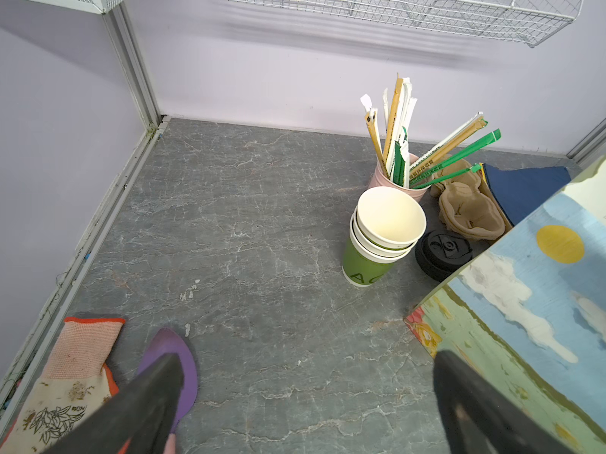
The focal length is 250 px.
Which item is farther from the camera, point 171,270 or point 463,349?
point 171,270

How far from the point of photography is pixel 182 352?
33.0 cm

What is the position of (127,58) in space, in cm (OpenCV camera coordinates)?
(-37.1, -33.2, 53.4)

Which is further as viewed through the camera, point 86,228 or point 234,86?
point 234,86

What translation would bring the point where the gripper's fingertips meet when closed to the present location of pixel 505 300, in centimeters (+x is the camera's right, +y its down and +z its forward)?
(20.8, 2.0, 16.8)

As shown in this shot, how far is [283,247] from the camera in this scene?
1.484 ft

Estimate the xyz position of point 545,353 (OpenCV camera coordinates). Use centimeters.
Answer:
(23.8, 11.6, 25.2)

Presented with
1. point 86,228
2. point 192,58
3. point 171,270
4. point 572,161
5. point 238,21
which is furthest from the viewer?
point 572,161

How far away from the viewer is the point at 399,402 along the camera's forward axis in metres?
0.336

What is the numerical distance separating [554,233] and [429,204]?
356 millimetres

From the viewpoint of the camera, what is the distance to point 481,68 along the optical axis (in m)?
0.594

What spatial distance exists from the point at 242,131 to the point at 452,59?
1.671ft

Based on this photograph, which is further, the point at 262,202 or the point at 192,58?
the point at 192,58

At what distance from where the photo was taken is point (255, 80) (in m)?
0.600

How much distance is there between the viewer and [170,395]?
0.290 feet

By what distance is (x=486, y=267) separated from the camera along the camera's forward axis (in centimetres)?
26.2

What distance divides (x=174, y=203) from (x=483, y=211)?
0.592 m

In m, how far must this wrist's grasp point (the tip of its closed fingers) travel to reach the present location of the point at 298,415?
0.278

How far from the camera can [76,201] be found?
1.481 ft

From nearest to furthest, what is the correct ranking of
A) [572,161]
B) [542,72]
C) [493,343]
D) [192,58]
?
[493,343] < [192,58] < [542,72] < [572,161]

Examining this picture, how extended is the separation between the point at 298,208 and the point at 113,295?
12.83 inches

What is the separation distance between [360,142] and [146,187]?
49.8 cm

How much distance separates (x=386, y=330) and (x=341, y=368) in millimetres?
90

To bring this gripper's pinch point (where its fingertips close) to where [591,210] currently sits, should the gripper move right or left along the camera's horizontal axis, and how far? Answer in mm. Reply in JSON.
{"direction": "right", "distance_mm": 207}

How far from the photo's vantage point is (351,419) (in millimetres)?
320

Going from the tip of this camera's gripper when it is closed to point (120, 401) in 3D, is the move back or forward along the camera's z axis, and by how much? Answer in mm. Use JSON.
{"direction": "back", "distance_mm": 26}

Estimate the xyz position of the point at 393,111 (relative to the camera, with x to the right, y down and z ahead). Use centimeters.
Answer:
(14.4, -17.1, 40.4)
